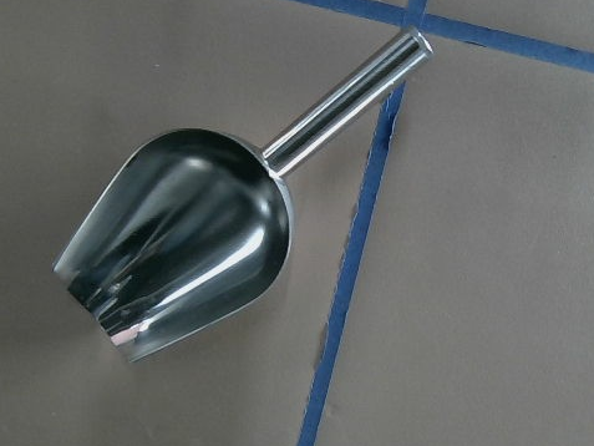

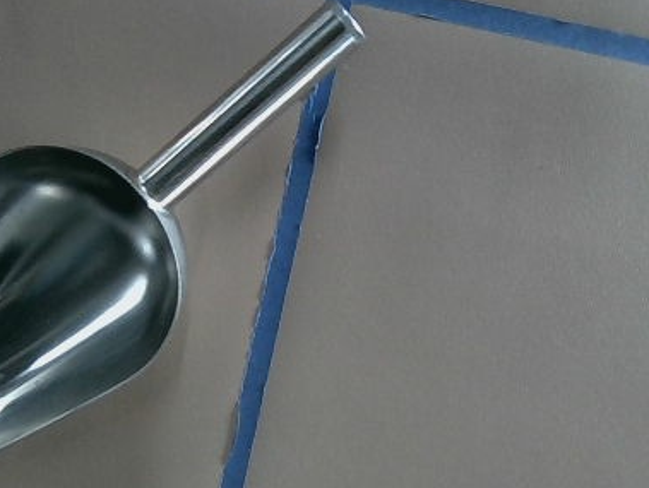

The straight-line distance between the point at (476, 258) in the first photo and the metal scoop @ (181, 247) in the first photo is 0.165 m.
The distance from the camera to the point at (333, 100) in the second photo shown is 0.328 m.
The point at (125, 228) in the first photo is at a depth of 0.311 m.
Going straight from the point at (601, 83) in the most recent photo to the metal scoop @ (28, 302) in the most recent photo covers 0.244 m.
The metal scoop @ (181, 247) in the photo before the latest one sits 0.308 m from the camera.
